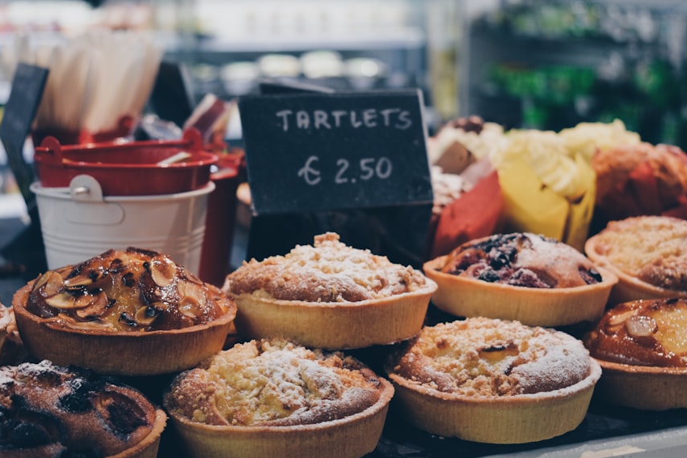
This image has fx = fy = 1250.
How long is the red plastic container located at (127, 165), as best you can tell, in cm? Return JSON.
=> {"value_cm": 9.5}
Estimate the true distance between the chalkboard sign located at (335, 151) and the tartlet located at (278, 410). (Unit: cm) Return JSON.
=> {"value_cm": 18.9}
